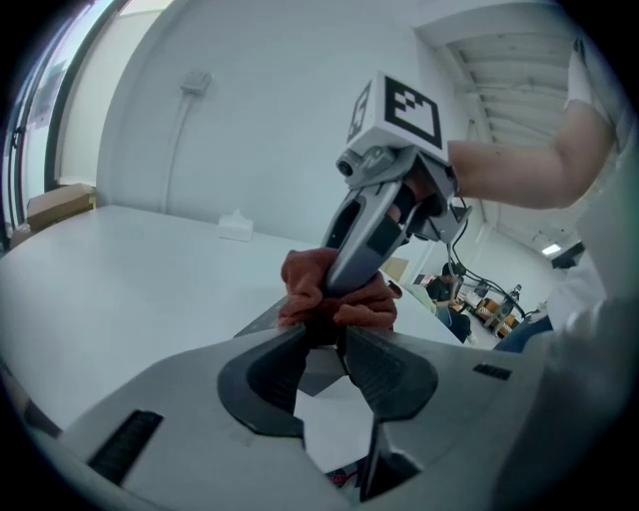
(1) I'd like to know how much farther the spot at pixel (x=206, y=193) is than the spot at pixel (x=362, y=323) from where the camera is. (Unit: centimeters) Number only.
Solution: 36.3
(2) I'd like to know how much farther the spot at pixel (x=417, y=261) is than the spot at pixel (x=371, y=303) from where the camera is. (Unit: centimeters) Number only.
Solution: 124.2
(3) I'd like to know how much farther the spot at pixel (x=387, y=152) is than the spot at pixel (x=402, y=381) from where the camera is. (Unit: centimeters) Number only.
Solution: 3.7
(4) The spot at pixel (x=246, y=317) is how far from the camera, in centimeters? Number only.
Solution: 20.0
